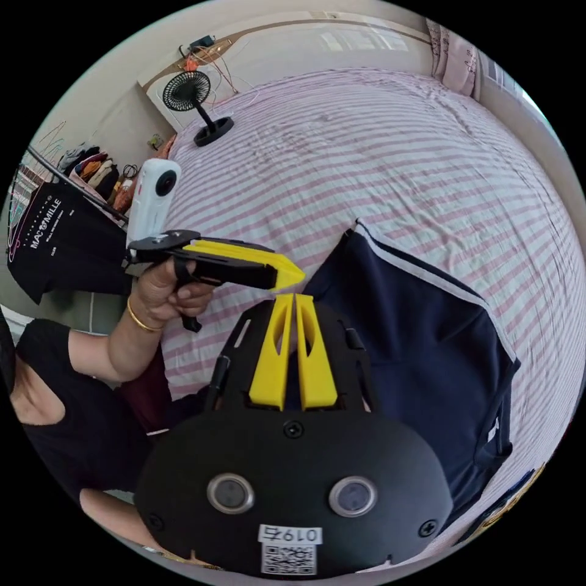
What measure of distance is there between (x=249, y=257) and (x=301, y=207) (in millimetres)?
161

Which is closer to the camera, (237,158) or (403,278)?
(403,278)

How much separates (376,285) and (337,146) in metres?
0.300

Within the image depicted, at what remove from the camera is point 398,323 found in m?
0.172

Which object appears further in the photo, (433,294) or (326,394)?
(433,294)

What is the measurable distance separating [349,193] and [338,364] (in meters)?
0.260

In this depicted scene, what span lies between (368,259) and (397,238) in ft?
0.221

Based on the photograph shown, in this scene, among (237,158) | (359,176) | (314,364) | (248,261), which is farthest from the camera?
(237,158)

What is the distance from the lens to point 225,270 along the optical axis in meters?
0.131

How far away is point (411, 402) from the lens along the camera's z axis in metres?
0.145

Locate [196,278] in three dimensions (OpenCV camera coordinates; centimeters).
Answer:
(-8.6, -1.8, 13.7)

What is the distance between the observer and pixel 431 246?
0.191 metres

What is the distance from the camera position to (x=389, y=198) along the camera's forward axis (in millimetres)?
218

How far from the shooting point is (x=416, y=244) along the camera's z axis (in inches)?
7.76

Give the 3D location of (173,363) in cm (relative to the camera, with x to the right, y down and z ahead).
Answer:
(-22.3, 11.9, 25.5)

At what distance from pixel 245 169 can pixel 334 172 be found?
20.1 centimetres

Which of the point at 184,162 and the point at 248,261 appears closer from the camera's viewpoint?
the point at 248,261

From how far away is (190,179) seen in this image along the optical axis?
1.170 feet

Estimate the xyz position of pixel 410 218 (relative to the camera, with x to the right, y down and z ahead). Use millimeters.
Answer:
(172, -118, 205)

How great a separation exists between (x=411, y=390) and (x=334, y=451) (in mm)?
172

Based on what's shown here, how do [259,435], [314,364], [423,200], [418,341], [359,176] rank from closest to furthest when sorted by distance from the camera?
[259,435], [314,364], [418,341], [423,200], [359,176]

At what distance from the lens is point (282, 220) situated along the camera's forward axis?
0.835 ft

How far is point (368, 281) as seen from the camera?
0.607 feet
